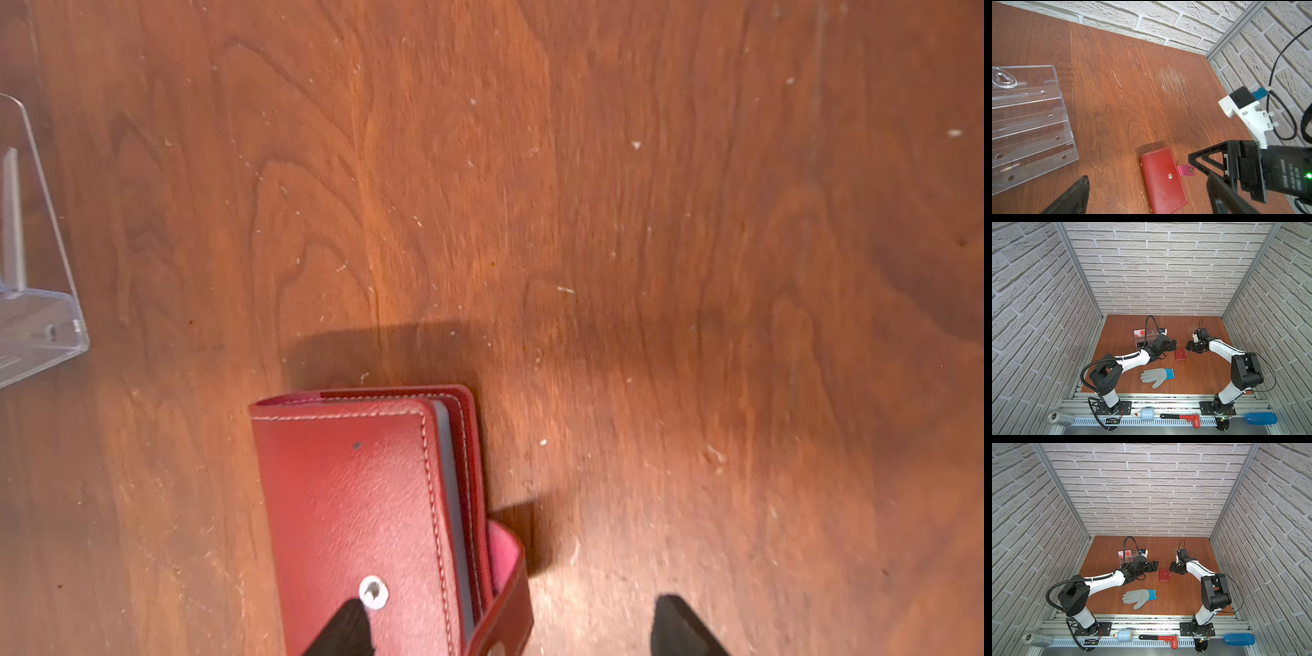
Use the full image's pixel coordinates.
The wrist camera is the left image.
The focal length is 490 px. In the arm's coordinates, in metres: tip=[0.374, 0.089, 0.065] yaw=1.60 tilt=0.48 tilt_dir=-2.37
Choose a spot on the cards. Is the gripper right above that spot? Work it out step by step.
Cards: at (455, 510)
Going straight down, the gripper lands at: (566, 503)
Offset right in the picture ≈ -0.028 m
Offset up in the picture ≈ 0.002 m
Picture right, in the arm's axes = (cos(yaw), sin(yaw)) = (cos(1.60), sin(1.60)) = (-0.029, 1.000)
Picture up, in the arm's axes = (-sin(yaw), cos(yaw)) = (-1.000, -0.029)
Move = offset right × picture right + offset up × picture up = -0.028 × (-0.029, 1.000) + 0.002 × (-1.000, -0.029) = (-0.001, -0.028) m
Goal = tip + move = (0.374, 0.089) + (-0.001, -0.028) = (0.373, 0.061) m
Distance to move = √((-0.001)² + (-0.028)²) = 0.028 m
Lined up (within 0.02 m)? 0.028 ≥ 0.02, so no
